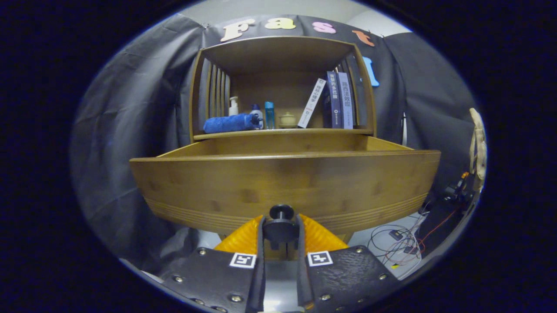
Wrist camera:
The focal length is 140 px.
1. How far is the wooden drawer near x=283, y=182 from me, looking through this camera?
About 5.8 inches.
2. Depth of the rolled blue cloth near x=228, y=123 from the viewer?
Its depth is about 15.7 inches.
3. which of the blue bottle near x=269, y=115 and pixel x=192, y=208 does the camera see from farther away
The farther one is the blue bottle near x=269, y=115.
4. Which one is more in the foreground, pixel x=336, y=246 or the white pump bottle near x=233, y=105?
Pixel x=336, y=246, it seems.
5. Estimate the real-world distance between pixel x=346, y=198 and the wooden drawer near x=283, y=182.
They're about 3.2 inches apart.
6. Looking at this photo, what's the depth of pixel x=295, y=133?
Depth: 14.3 inches.
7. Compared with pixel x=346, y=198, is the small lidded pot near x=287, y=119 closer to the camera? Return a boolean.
False
